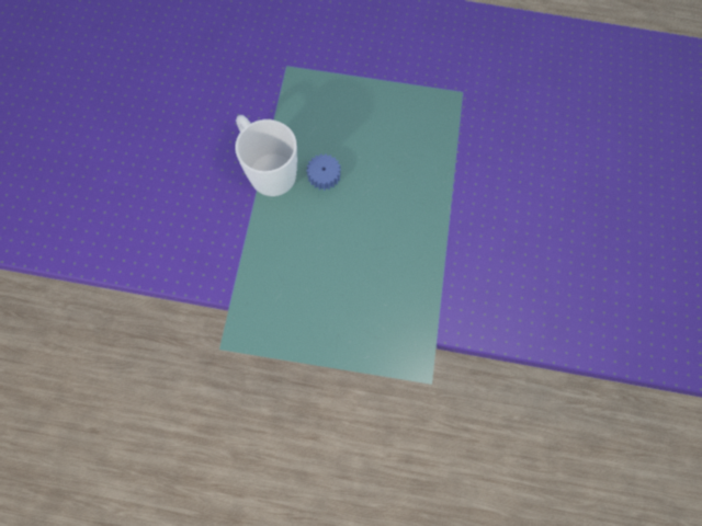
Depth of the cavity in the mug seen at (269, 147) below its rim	69 millimeters
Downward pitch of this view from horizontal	72 deg
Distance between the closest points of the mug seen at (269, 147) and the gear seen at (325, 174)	13 millimeters
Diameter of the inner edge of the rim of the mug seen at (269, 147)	69 millimeters
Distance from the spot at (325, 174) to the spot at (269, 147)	84 millimeters
